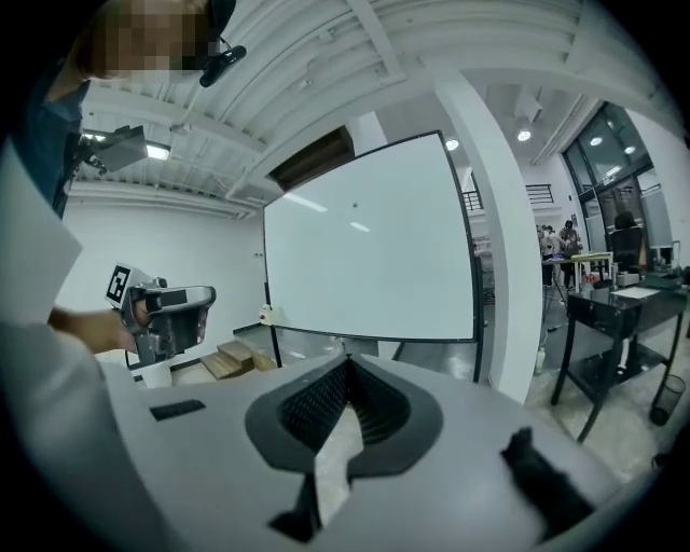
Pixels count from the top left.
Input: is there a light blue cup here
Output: Nope
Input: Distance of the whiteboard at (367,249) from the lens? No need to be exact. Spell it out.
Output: Sixty-eight centimetres
